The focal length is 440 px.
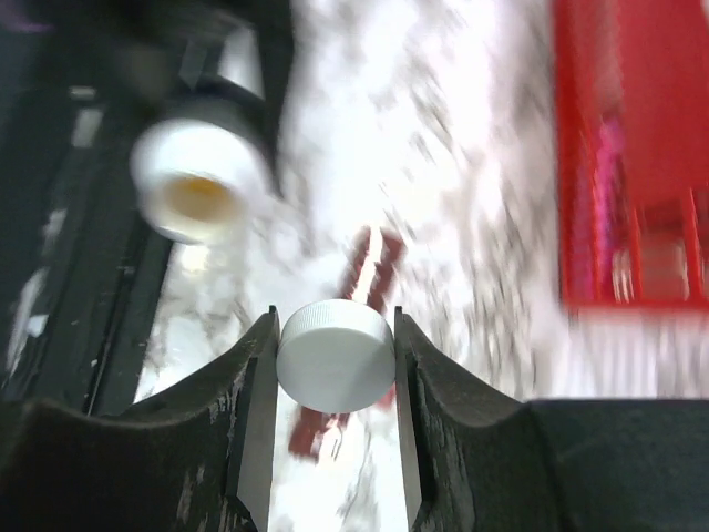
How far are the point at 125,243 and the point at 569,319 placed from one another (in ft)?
1.352

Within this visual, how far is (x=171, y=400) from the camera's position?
7.9 centimetres

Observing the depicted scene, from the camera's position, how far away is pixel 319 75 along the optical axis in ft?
1.376

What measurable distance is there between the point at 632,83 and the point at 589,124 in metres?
0.056

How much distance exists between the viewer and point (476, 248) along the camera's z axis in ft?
1.357

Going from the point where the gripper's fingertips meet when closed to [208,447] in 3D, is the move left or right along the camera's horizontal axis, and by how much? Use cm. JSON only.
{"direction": "left", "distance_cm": 1.7}

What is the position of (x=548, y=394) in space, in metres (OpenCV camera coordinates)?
(0.178, 0.117, 0.401)

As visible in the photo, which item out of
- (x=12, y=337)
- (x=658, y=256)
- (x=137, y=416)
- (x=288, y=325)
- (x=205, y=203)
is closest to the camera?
(x=137, y=416)

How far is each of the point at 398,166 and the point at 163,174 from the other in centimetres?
28.9

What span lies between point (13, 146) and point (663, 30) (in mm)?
510

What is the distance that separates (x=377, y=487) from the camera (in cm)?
36.7

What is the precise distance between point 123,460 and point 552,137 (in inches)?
18.96

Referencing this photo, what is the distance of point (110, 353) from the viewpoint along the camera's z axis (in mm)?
357

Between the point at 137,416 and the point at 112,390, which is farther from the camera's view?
the point at 112,390

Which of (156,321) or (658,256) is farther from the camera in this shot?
(156,321)

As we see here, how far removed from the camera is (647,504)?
1.16 inches

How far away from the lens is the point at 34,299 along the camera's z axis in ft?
1.155

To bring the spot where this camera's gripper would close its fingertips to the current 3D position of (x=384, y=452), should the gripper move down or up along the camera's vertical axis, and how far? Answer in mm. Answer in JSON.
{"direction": "down", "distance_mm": 139}

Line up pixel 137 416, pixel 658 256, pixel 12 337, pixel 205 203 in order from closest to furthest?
pixel 137 416
pixel 205 203
pixel 658 256
pixel 12 337

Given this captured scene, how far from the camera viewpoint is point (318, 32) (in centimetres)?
42.6

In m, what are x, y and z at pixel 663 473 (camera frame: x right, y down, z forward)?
(0.022, 0.015, 0.031)

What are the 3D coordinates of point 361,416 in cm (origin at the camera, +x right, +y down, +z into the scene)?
(0.4, 12.8, 37.5)

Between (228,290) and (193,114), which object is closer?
(193,114)

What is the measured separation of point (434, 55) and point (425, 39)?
0.066 ft

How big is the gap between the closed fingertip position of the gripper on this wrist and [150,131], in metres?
0.110

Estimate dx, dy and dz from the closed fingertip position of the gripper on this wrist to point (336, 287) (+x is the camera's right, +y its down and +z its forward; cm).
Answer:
(-1.3, -0.2, 24.0)

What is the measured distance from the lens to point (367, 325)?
0.431 feet
